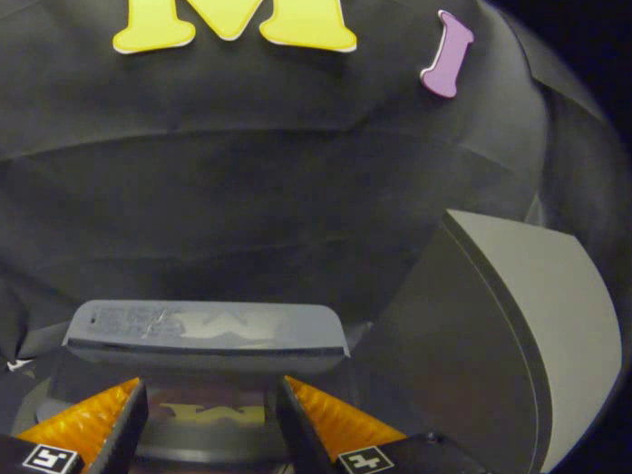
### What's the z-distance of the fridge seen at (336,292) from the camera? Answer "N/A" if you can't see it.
N/A

### What is the distance between the camera and the black cloth wall seen at (192,194)? Answer "N/A" if you can't see it.
Looks like 20 inches.

### Estimate depth: the surface at (262,193).
Roughly 22 inches from the viewpoint.

### Can you tell how far the surface at (215,169) is from the camera?
The depth is 19 inches.

